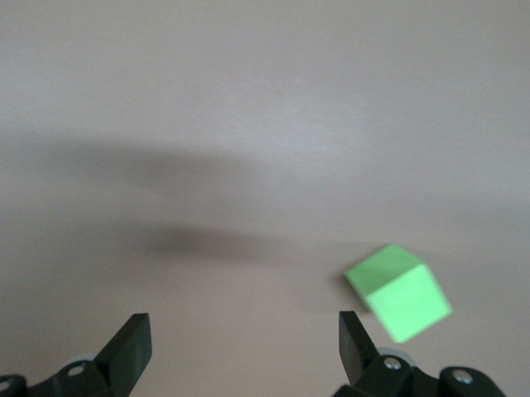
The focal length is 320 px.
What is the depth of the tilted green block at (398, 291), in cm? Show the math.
True span ≈ 8.3 cm
Endpoints: (374, 253), (423, 329)
Span in pixels = sqrt((423 - 374)^2 + (329 - 253)^2) = 90 px
Distance = focal length * true span / span in pixels = 320 * 8.3 / 90 = 29.5 cm
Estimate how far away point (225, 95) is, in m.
0.303
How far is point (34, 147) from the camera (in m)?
0.295
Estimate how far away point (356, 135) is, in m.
0.320
